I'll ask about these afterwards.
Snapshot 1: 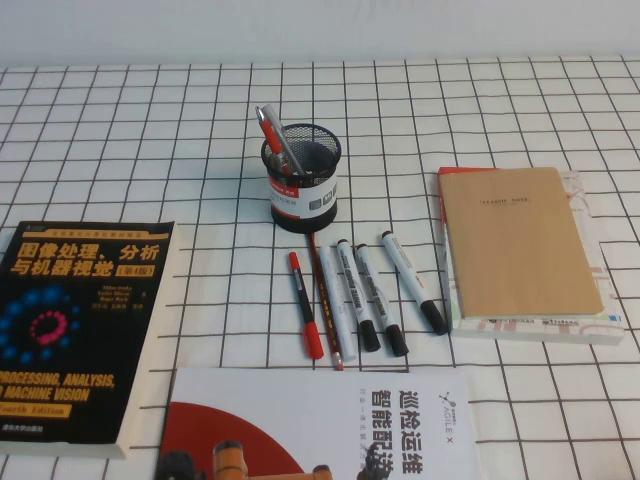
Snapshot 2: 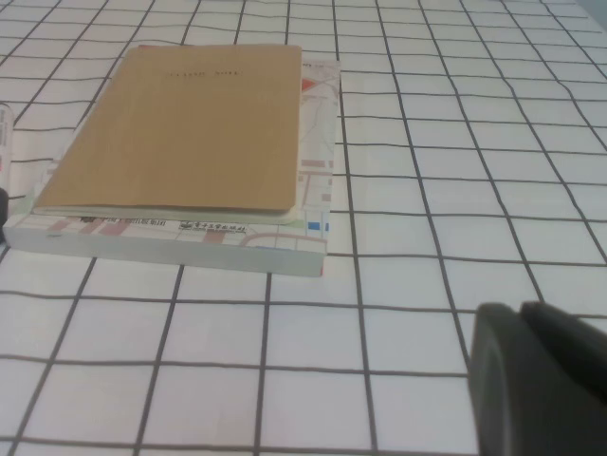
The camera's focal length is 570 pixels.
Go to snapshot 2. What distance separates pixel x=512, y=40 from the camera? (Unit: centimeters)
57.4 cm
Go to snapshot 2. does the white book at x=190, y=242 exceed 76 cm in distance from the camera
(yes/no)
no
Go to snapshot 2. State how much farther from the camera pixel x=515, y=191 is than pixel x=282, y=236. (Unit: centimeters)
6.7 cm
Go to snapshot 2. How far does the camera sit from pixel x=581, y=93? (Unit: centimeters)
49.1 cm
